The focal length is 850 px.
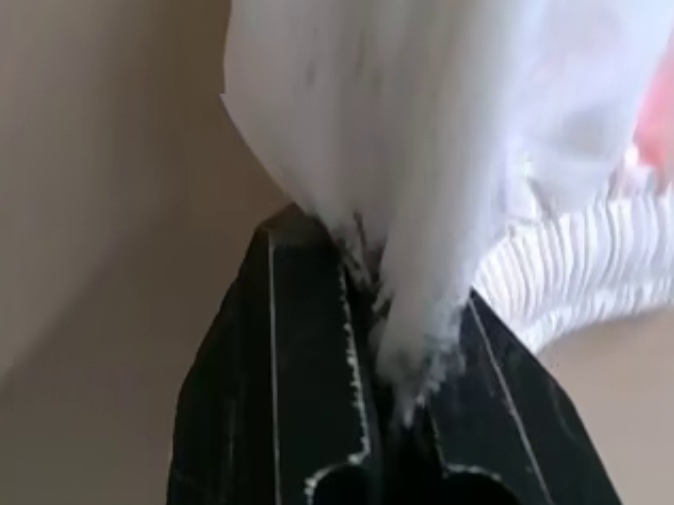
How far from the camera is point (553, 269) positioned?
0.118 m

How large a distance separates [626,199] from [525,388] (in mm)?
63

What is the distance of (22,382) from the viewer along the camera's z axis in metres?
0.090

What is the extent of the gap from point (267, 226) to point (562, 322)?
2.39 inches

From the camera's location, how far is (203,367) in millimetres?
69

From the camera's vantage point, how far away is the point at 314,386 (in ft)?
0.207

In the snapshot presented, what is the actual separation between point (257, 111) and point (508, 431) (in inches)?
1.51

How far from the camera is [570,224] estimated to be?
117 mm

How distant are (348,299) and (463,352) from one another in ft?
0.033

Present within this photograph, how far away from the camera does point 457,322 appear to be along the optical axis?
69 mm

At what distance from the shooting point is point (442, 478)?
2.42 inches

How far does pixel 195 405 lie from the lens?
0.067 metres

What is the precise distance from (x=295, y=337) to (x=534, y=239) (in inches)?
2.26

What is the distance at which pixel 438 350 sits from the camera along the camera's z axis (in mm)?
68

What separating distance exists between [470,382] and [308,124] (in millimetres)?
28

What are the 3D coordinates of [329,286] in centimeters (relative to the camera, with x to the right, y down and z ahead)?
(-0.1, 0.3, 7.0)

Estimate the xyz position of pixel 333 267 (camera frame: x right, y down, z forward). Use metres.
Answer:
(0.000, 0.001, 0.072)

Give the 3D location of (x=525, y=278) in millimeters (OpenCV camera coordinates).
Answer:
(25, 3, 115)
